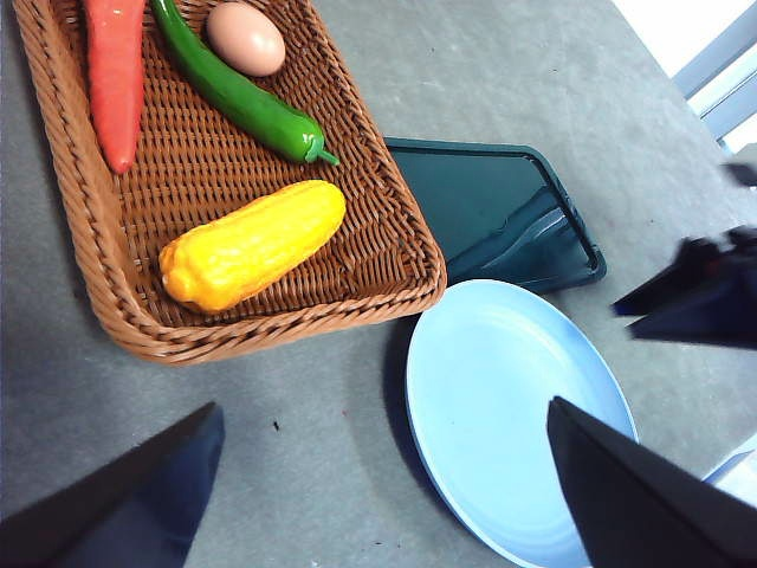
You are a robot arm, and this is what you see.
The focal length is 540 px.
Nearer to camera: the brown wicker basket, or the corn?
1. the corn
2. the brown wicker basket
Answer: 2.
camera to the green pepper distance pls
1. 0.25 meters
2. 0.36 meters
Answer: 2.
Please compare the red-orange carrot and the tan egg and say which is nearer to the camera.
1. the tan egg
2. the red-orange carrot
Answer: 2.
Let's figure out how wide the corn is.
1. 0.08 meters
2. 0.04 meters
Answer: 2.
